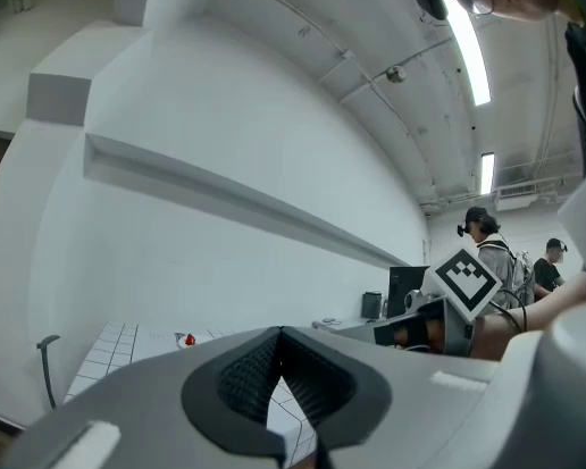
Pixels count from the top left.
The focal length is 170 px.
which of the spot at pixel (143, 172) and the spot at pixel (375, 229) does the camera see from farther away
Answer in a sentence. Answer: The spot at pixel (375, 229) is further away.
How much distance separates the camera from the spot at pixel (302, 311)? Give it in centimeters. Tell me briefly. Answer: Looks like 109.9 centimetres.
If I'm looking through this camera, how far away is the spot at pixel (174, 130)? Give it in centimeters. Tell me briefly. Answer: About 61.5 centimetres.
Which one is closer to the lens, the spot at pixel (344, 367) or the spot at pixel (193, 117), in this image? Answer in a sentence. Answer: The spot at pixel (344, 367) is in front.
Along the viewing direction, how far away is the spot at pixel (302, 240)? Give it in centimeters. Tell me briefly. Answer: Roughly 117.3 centimetres.
